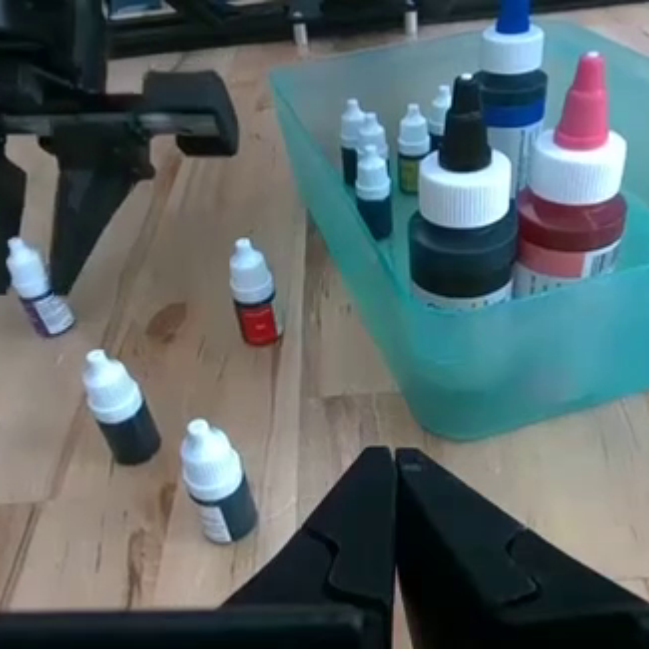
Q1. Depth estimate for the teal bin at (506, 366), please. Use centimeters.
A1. Roughly 20.8 centimeters

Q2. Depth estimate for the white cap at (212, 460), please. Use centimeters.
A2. Roughly 19.6 centimeters

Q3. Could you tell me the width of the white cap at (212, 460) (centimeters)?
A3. Roughly 1.7 centimeters

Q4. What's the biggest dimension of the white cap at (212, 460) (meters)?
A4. Roughly 0.024 meters

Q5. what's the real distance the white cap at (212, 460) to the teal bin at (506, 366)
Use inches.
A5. Roughly 3.8 inches

